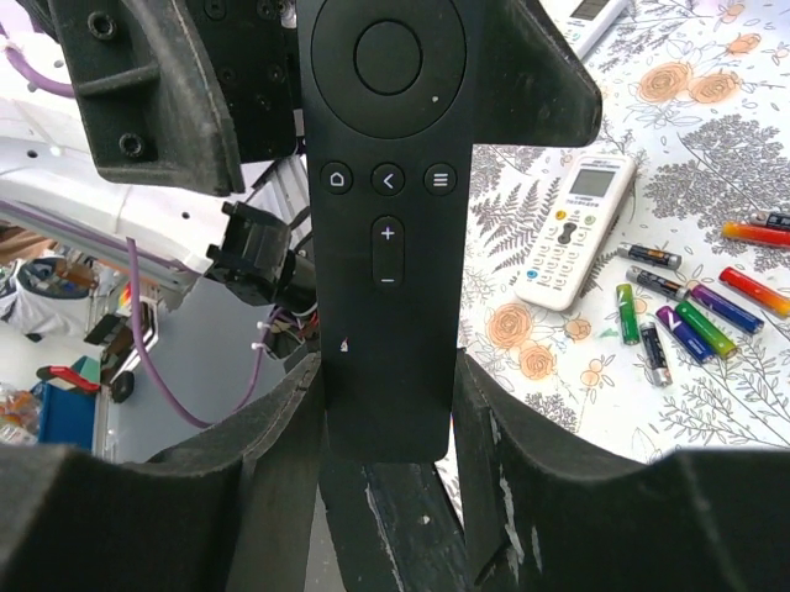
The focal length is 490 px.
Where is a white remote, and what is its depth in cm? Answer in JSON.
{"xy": [583, 215], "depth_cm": 36.8}
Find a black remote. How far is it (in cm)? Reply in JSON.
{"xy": [388, 64], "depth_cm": 10.0}
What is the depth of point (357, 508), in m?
0.423
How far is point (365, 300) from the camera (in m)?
0.126
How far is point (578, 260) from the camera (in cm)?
35.7
